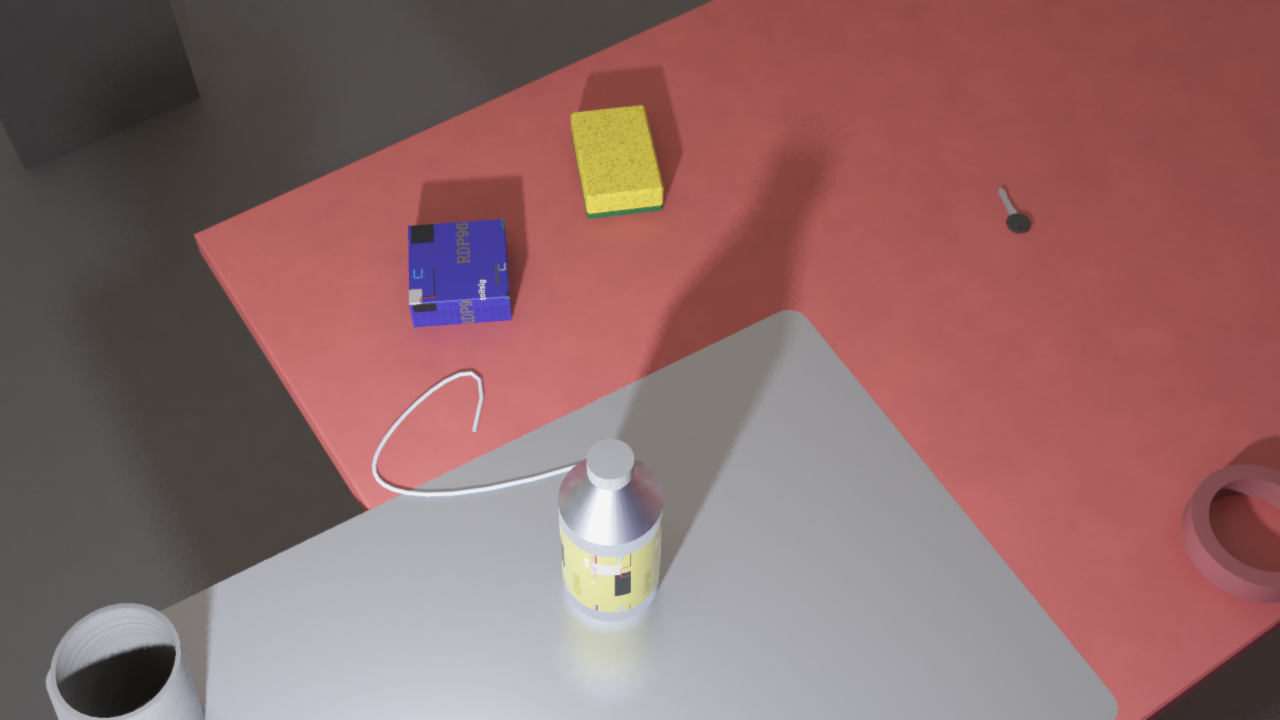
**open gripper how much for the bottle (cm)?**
about 7 cm

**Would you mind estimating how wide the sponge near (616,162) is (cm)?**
about 7 cm

